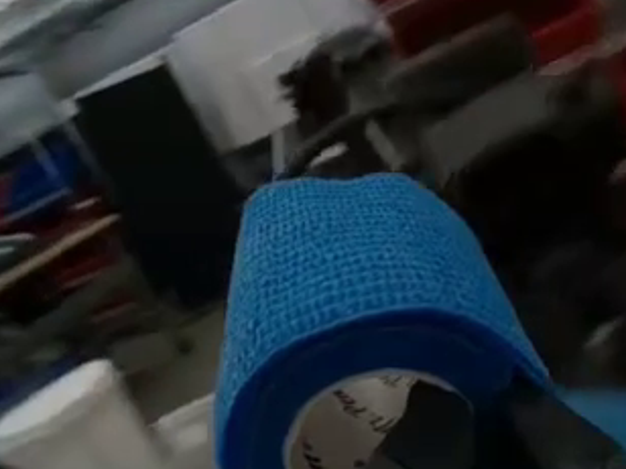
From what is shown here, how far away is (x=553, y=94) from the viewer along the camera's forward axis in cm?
21.2

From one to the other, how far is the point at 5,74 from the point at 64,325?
2.841 m

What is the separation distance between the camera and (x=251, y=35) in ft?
16.353

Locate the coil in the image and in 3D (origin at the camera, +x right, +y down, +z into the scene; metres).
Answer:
(358, 319), at (0.006, 0.012, 0.089)

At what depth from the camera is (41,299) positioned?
13.121ft

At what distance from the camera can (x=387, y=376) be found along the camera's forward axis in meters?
0.091

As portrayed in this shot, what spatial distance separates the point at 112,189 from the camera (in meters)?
4.690

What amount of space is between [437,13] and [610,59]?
1.618ft

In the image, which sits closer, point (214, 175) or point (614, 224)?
point (614, 224)

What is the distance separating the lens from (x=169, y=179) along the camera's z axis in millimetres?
4834

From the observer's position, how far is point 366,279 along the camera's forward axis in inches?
3.87

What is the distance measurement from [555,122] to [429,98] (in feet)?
0.228

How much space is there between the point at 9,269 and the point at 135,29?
2.566 metres

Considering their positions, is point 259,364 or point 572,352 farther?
point 572,352

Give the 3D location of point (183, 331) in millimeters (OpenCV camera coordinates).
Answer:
(-856, 671, 4641)

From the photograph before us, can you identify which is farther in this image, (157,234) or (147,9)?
(147,9)

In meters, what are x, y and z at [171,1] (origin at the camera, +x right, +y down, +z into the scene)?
(-1.043, -1.773, 5.404)

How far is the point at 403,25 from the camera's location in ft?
5.985
